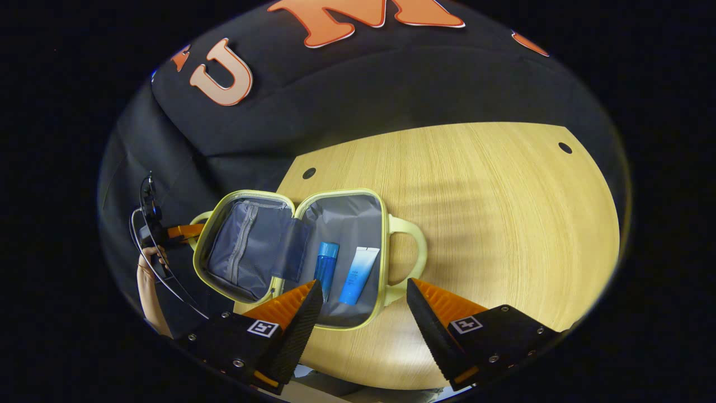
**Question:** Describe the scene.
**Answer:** An open pale-yellow case with a grey lining lies on a light wooden table, holding a blue bottle and a blue-and-white tube. Two black and orange gripper jaws reach in from the bottom. Behind the table is dark fabric with large orange and cream letters, and part of a person's arm shows at the left.

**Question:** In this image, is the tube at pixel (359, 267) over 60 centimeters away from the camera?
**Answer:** No.

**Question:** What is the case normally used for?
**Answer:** Carrying personal items when travelling

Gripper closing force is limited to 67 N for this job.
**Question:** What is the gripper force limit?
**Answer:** The gripper closing force is limited to 67 N.

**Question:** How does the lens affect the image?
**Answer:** The wide fisheye lens curves the scene and leaves the corners black.

